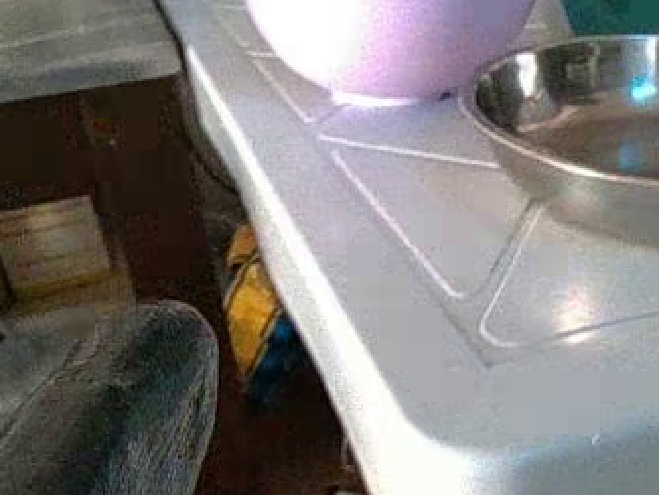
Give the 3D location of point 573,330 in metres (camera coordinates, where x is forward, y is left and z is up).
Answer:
(0.200, -0.063, -0.021)

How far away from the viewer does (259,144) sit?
35.0cm

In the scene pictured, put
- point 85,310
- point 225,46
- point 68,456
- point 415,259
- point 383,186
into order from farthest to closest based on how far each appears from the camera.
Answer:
point 85,310 > point 225,46 > point 383,186 > point 415,259 > point 68,456

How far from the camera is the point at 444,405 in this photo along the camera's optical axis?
0.592 feet

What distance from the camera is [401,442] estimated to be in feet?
0.583

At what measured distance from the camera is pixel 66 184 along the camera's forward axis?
0.569 metres

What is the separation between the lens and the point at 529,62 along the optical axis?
12.41 inches

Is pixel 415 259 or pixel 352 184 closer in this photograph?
pixel 415 259

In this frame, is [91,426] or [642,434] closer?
[91,426]

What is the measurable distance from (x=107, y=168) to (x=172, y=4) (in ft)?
0.530

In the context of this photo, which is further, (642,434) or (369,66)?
(369,66)

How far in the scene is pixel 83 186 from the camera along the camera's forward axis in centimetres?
57.5

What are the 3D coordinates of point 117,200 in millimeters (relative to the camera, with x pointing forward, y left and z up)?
(571, 144, 31)

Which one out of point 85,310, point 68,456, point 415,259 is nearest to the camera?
point 68,456

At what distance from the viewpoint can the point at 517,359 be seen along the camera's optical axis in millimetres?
192

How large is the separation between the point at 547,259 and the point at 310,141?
14.3 centimetres

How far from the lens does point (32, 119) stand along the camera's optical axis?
1.742 feet

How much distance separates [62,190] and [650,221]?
1.461 ft

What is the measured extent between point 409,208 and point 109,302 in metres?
0.908

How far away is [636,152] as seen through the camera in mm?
295

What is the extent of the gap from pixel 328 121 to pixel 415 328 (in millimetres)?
177

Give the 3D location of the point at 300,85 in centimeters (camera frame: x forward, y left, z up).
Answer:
(42.0, 1.4, 8.2)
